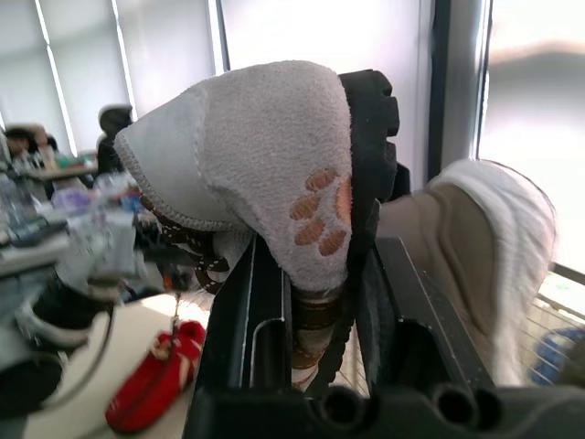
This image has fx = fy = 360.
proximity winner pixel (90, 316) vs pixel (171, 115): pixel (171, 115)
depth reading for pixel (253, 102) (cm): 7
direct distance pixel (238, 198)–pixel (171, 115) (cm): 3
